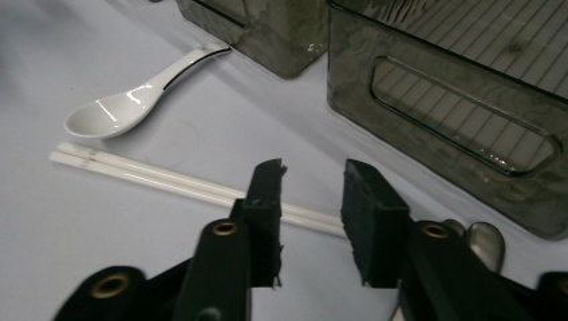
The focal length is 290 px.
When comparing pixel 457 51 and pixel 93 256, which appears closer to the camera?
pixel 93 256

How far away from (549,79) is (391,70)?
0.333ft

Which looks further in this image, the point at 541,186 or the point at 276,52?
the point at 276,52

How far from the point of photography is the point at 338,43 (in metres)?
0.152

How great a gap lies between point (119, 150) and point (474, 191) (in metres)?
0.225

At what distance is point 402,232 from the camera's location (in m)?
0.070

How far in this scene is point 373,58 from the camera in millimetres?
142

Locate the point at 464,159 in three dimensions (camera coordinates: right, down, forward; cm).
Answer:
(9.0, -0.1, 14.3)

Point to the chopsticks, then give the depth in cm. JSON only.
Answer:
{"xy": [166, 177], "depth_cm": 18.9}

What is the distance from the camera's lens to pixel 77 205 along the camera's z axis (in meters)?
0.187

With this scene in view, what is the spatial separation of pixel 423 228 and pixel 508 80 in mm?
72

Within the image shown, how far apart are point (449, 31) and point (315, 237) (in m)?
0.197

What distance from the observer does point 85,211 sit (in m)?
0.184

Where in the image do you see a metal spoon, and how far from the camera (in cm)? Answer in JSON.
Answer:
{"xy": [485, 237], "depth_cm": 14.2}

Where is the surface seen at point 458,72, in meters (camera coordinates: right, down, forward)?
(0.069, -0.035, 0.113)

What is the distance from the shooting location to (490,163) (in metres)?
0.134

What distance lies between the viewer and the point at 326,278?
0.483ft

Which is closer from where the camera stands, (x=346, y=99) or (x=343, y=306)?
(x=343, y=306)

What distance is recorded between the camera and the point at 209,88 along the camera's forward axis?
0.225 metres
